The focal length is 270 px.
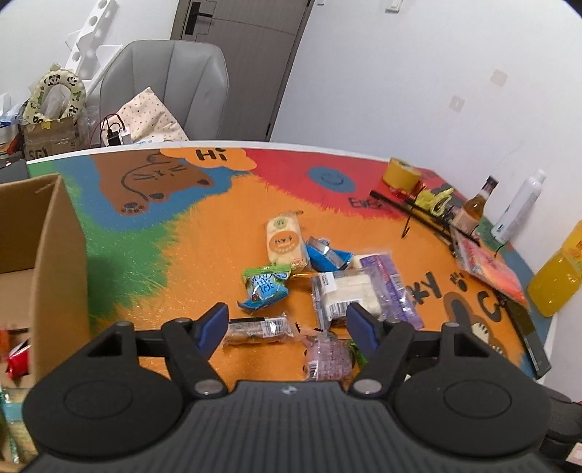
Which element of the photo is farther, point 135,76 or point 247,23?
point 247,23

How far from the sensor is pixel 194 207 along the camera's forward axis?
333mm

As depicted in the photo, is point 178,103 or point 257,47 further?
point 257,47

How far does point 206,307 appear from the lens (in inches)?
9.32

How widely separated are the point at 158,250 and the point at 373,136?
1.14m

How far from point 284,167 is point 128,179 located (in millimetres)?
272

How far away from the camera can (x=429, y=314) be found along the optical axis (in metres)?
0.31

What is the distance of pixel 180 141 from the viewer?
1.500 feet

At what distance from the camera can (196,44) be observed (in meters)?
0.79

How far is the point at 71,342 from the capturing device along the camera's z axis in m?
0.12

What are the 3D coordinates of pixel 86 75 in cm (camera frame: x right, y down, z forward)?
(-124.4, -103.1, 107.2)

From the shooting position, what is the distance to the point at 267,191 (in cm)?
40.4

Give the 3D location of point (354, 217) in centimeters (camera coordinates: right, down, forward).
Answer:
(10.6, -4.2, 42.4)

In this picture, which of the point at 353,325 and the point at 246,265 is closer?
the point at 353,325

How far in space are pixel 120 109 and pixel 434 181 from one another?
1.06m

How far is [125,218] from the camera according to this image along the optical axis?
0.28m

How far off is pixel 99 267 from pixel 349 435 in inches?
10.75
